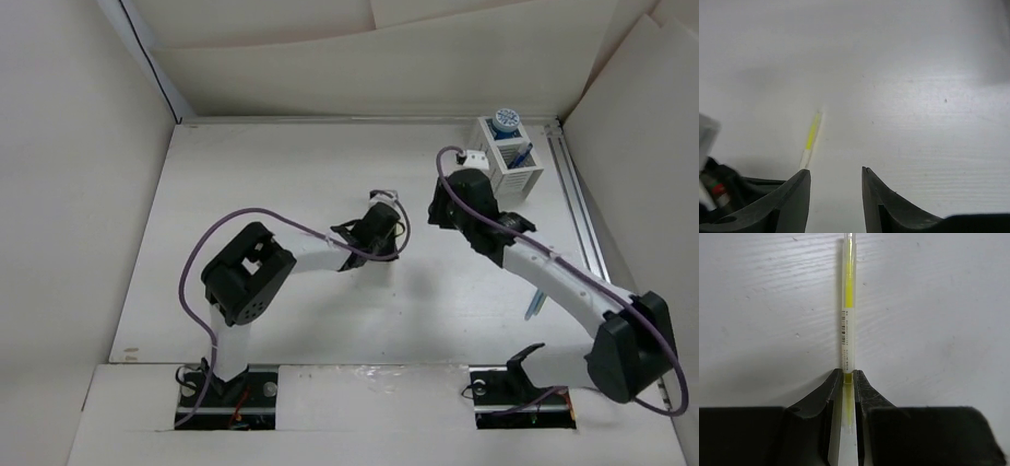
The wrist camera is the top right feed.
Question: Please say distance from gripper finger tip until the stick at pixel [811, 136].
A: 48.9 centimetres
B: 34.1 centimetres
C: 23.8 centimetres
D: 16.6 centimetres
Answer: D

